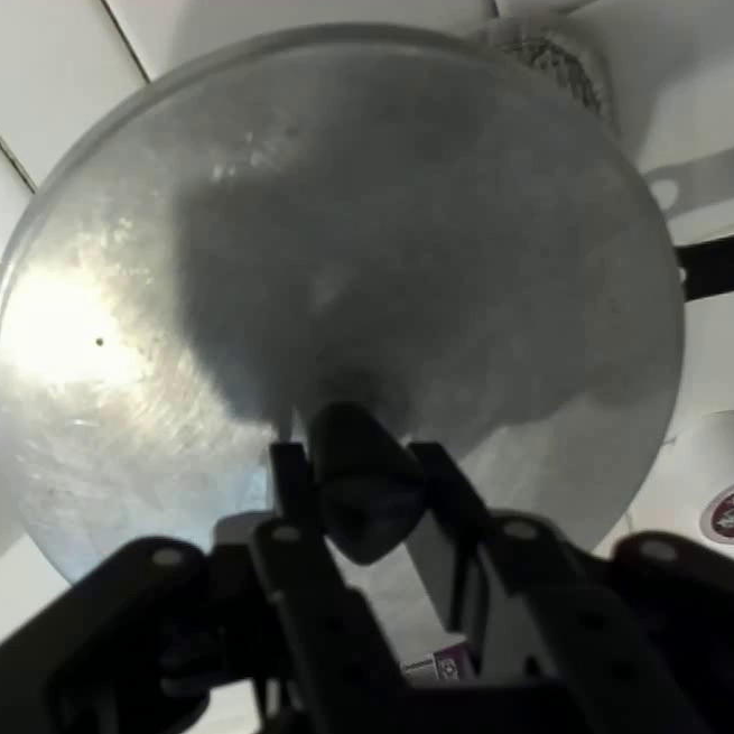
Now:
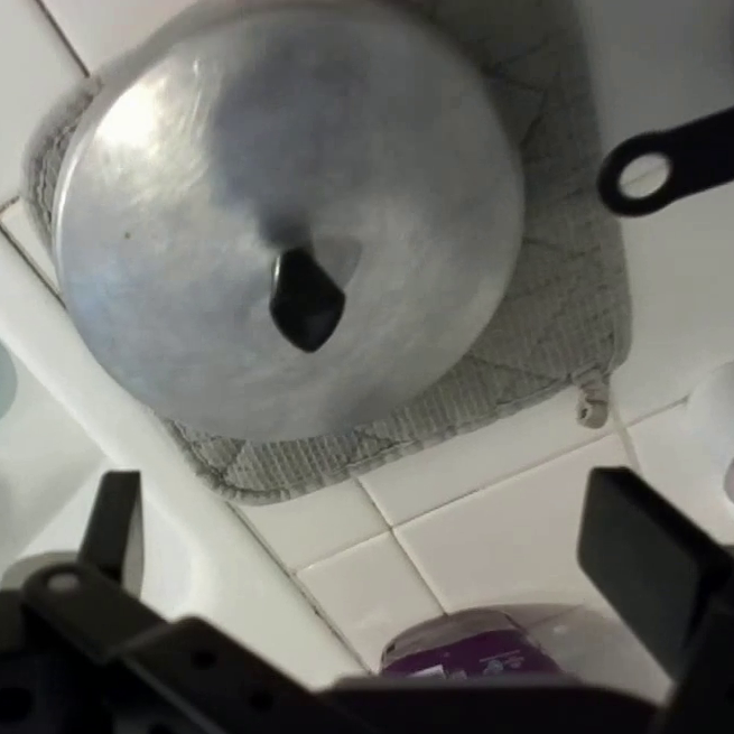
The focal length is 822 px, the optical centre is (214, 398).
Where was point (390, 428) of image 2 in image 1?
hidden
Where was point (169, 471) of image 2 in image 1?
hidden
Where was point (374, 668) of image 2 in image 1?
hidden
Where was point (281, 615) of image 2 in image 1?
hidden
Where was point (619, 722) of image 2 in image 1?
on the gripper
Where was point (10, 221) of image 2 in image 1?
hidden
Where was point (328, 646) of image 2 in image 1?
hidden
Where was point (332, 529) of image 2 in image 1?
hidden
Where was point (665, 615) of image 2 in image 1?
on the gripper
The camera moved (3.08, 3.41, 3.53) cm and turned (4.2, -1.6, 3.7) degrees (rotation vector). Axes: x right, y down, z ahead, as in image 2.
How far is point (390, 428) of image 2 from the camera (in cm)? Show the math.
Same point in image 1: hidden, so can't triangulate
Estimated depth ≈ 33.9 cm
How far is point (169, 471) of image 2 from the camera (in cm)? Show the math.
Same point in image 1: hidden, so can't triangulate
Estimated depth ≈ 35.2 cm
